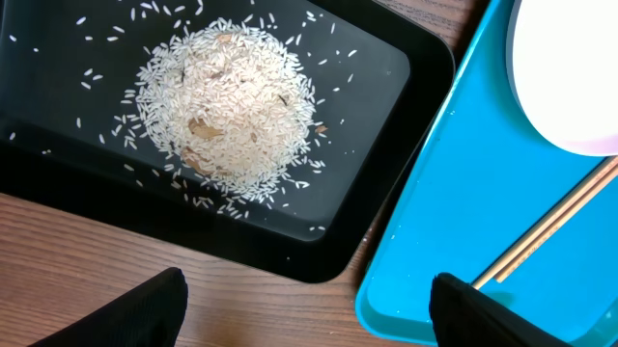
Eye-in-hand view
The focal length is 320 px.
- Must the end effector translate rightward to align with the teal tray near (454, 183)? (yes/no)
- yes
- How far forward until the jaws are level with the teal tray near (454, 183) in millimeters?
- 157 millimeters along the approach axis.
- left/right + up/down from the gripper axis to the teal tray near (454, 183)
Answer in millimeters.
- Shift 119 millimeters right and 48 millimeters down.
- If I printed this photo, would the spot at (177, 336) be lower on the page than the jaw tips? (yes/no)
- Yes.
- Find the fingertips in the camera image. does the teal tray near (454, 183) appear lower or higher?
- In the camera image, the teal tray near (454, 183) appears higher than the fingertips.
